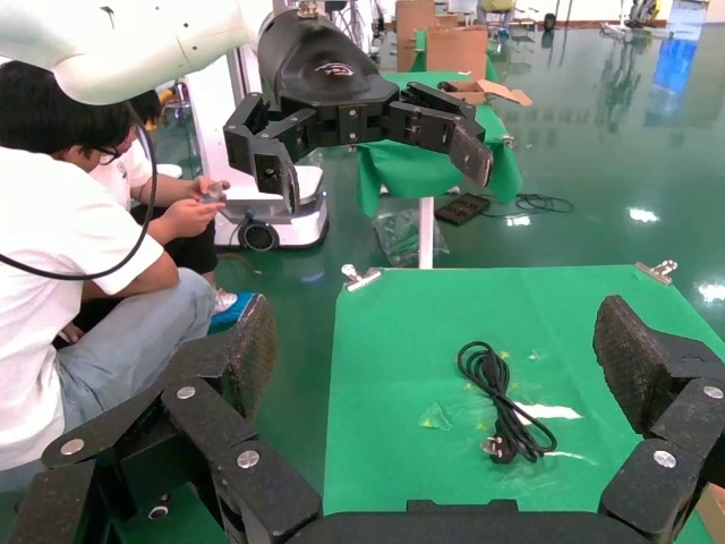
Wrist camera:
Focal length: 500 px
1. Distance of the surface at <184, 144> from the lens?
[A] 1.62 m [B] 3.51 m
[B]
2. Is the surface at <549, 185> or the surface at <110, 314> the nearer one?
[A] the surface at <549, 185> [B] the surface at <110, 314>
[B]
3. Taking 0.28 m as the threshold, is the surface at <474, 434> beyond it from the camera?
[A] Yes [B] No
[A]
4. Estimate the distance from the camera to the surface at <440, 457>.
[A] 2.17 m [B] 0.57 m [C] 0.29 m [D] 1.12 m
[B]
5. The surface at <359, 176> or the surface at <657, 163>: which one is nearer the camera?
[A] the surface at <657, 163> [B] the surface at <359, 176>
[B]
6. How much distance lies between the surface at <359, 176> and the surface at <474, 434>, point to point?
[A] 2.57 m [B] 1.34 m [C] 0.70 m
[B]
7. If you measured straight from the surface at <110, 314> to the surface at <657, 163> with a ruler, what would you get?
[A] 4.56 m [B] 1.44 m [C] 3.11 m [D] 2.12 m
[C]
